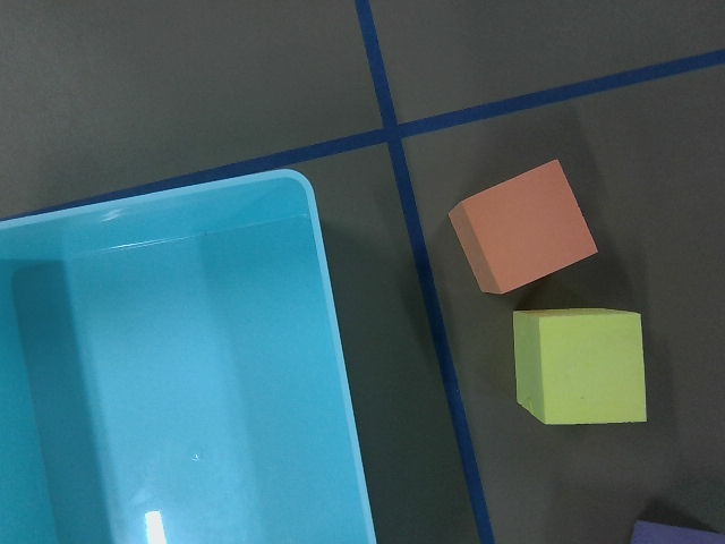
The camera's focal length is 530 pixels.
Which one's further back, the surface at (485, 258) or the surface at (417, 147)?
The surface at (417, 147).
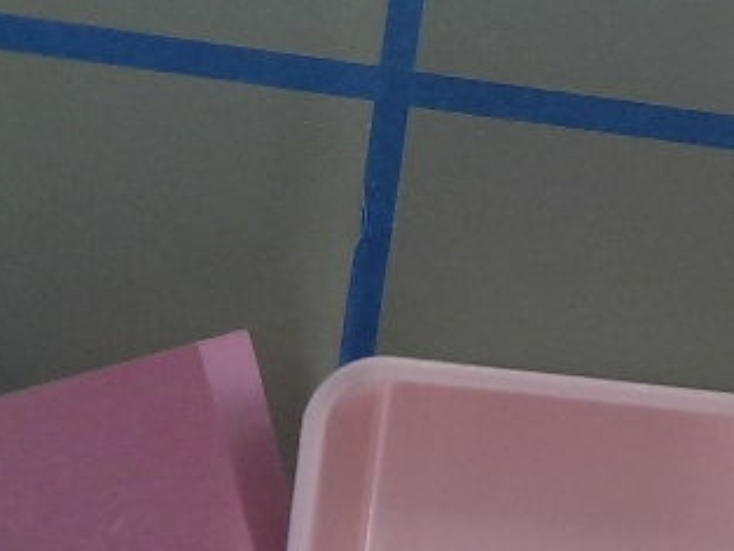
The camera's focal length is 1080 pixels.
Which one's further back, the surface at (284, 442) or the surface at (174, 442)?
The surface at (284, 442).
